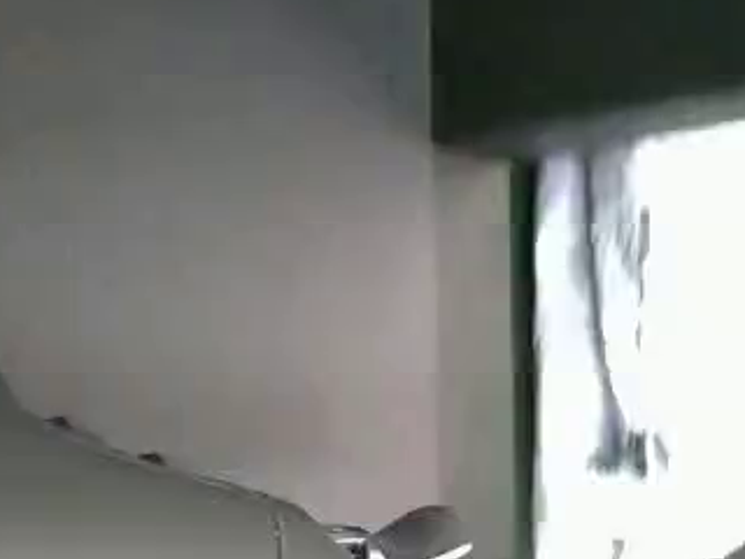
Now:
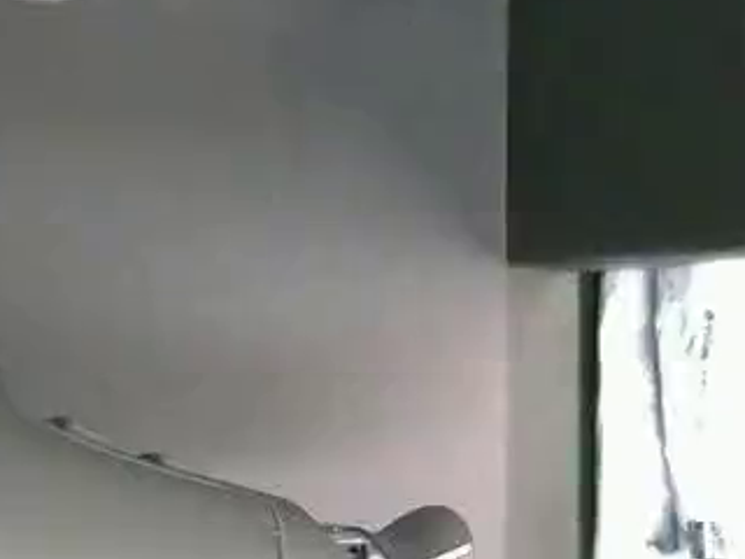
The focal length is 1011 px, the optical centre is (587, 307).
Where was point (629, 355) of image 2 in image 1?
[566, 269]
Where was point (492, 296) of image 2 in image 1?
[417, 186]
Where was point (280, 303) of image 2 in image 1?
[184, 147]
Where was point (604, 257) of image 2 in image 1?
[535, 123]
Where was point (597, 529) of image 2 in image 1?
[534, 445]
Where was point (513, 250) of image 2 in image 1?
[438, 119]
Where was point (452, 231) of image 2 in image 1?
[377, 106]
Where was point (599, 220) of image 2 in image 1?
[524, 90]
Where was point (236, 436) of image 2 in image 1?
[134, 277]
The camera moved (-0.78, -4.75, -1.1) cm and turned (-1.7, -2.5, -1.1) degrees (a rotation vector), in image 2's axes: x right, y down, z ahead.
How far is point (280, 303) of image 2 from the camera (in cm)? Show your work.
Match in image 1: (184, 147)
Lens distortion: small
With the camera's turn undone = (184, 147) rotated by (1.7, 2.5, 1.1) degrees = (236, 112)
Shift in y = 112 - 303 = -191 px
Pixels from centre = 112 - 307 = -195 px
Depth = (focal length * move down - pixels from centre * move ahead) / shift = (1011 * (-4.75) - (-195) * (-1.1)) / (-191) = (-4802.25 - 214.5) / (-191) = -5016.75 / (-191) = 26.3 cm
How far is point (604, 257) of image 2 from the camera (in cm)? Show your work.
Match in image 1: (535, 123)
Lens distortion: small
With the camera's turn undone = (535, 123) rotated by (1.7, 2.5, 1.1) degrees = (583, 92)
Shift in y = 92 - 257 = -165 px
Pixels from centre = 92 - 307 = -215 px
Depth = (focal length * move down - pixels from centre * move ahead) / shift = (1011 * (-4.75) - (-215) * (-1.1)) / (-165) = (-4802.25 - 236.5) / (-165) = -5038.75 / (-165) = 30.5 cm
